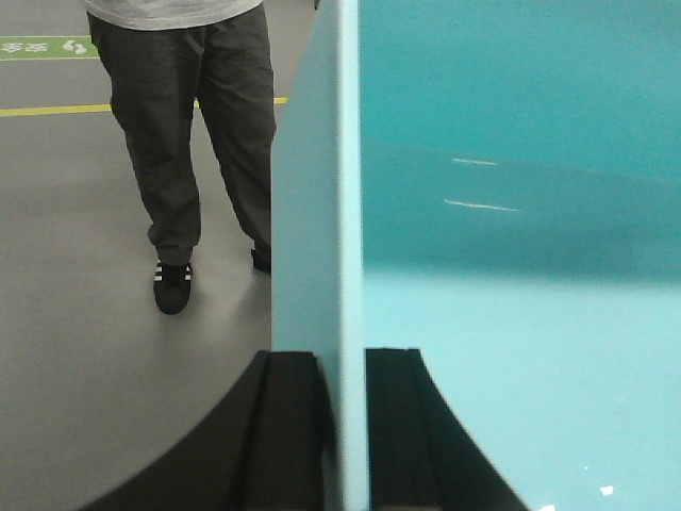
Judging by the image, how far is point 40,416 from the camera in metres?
1.206

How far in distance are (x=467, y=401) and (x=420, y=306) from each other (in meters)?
0.045

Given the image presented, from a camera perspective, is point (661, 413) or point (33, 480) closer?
point (661, 413)

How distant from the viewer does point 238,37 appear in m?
1.104

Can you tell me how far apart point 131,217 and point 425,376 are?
72.38 inches

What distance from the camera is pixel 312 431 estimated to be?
0.086 metres

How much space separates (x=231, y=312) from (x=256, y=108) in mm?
617

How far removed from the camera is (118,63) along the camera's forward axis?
3.424ft

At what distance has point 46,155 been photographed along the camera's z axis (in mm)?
2006

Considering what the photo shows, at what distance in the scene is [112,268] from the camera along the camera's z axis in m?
1.597

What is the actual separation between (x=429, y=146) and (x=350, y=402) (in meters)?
0.188

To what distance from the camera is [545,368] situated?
9.13 inches

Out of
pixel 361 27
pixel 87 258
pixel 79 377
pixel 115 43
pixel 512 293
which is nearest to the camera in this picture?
pixel 361 27

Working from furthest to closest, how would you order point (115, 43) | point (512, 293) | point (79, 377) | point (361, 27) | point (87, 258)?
1. point (87, 258)
2. point (79, 377)
3. point (115, 43)
4. point (512, 293)
5. point (361, 27)

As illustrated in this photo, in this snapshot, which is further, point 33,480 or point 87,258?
point 87,258

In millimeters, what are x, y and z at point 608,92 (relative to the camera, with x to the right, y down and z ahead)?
(121, -61, 229)

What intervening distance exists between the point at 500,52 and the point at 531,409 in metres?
0.149

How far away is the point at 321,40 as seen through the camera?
155mm

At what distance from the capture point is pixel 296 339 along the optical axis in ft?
0.484

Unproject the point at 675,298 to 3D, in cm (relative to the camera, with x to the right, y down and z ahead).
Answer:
(16.1, 3.1, 24.6)

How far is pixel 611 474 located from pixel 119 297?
147.9 centimetres

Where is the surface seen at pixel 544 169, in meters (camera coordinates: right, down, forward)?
(0.104, -0.030, 0.255)

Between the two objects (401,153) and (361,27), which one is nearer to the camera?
(361,27)
